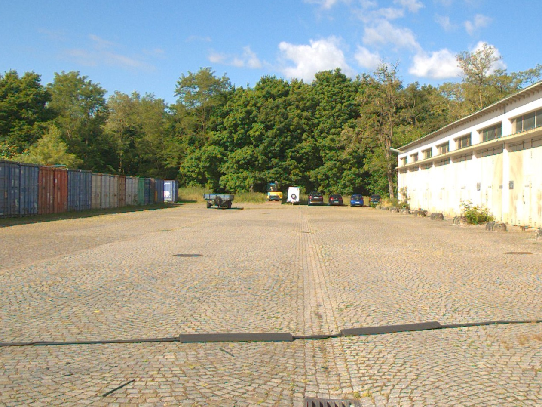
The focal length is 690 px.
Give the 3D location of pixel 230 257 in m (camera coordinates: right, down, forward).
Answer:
(-0.95, 1.20, 16.45)

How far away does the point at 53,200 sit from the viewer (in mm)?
40609

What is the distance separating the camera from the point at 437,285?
11.4m

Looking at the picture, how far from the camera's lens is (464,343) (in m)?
6.94

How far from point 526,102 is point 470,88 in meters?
46.2

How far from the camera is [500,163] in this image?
3370 cm

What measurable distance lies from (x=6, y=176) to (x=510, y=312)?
29909 millimetres

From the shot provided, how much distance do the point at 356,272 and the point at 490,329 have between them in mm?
5991

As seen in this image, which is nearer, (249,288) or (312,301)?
(312,301)

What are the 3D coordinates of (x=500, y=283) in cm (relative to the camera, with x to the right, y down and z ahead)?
(379, 126, 1126)

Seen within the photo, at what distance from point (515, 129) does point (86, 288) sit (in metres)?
26.2

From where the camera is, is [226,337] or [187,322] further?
[187,322]

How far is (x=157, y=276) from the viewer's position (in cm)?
1257

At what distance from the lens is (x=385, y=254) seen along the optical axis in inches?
679

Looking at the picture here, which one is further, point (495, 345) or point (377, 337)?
point (377, 337)

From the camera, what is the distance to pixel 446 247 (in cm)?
1918

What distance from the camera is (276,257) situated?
16.9 m

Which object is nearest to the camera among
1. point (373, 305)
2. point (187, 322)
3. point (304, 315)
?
point (187, 322)

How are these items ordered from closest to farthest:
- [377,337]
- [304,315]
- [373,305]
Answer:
[377,337]
[304,315]
[373,305]

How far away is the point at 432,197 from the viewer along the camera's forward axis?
50.6 metres

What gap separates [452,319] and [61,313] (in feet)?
15.7

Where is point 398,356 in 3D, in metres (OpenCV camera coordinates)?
(1.21, 1.40, 6.58)

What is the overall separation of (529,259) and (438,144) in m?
34.8
